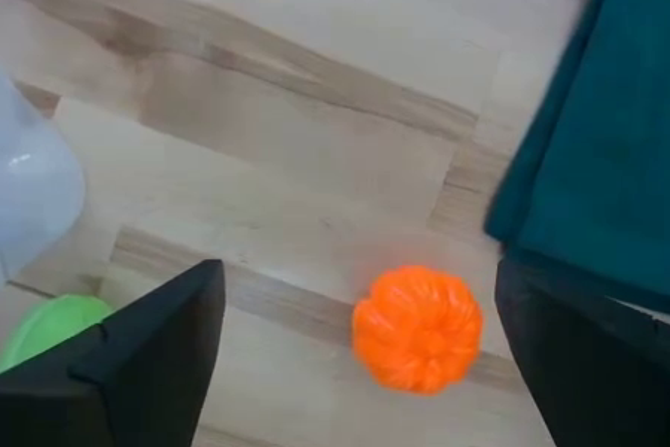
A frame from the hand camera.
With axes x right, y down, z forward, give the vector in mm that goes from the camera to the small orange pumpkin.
34, 46, 185
